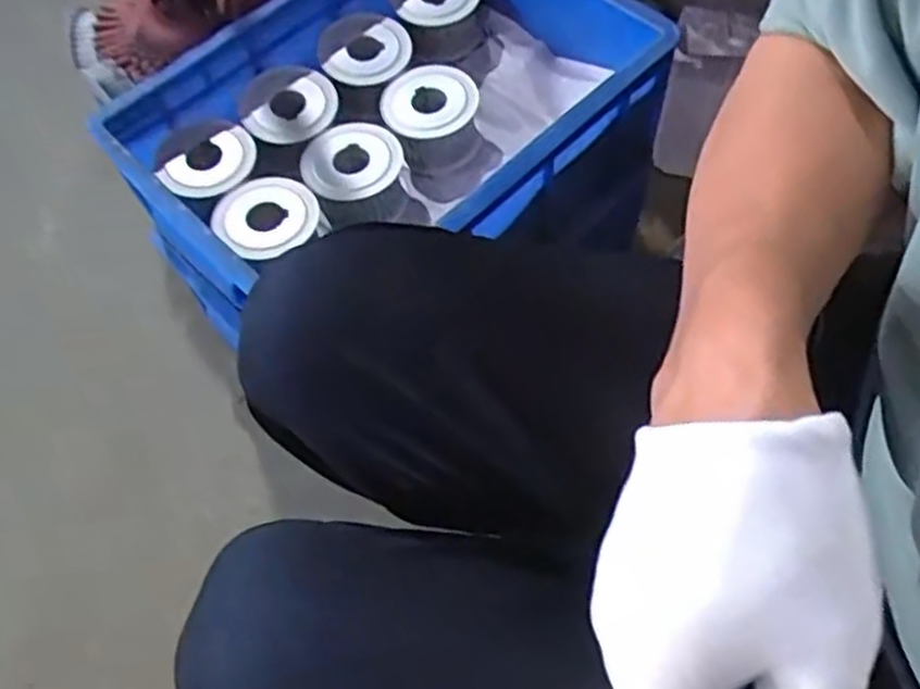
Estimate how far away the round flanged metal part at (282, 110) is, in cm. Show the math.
Edges: (239, 105), (338, 105)
True span ≈ 8.9 cm
Span in pixels = 338 − 239 = 99 px
Focal length ≈ 830 px
Depth = focal length × true span ÷ span in pixels = 830 × 8.9 ÷ 99 = 74.6 cm
